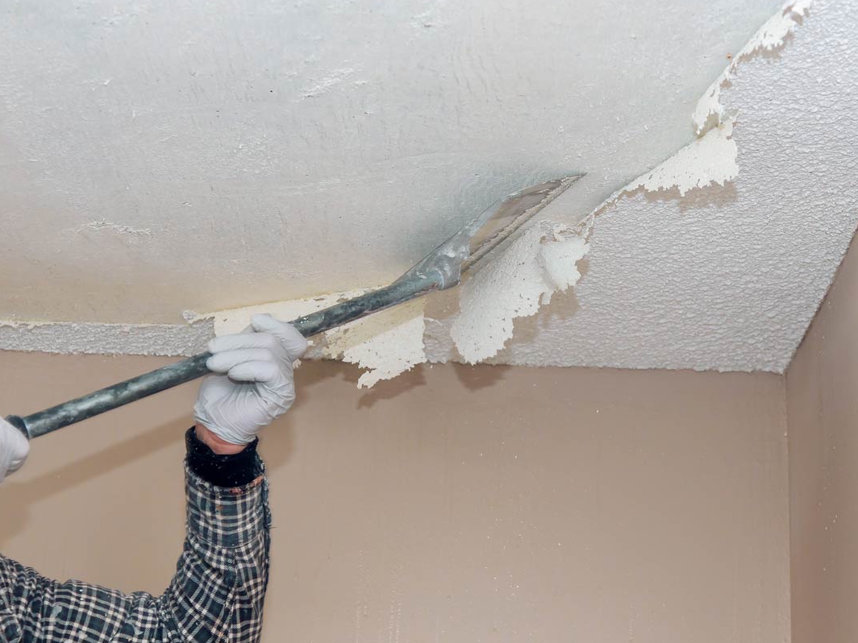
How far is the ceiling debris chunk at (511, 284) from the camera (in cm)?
182.1
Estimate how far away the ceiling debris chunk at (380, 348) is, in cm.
204.1
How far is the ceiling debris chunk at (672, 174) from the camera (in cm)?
149.9
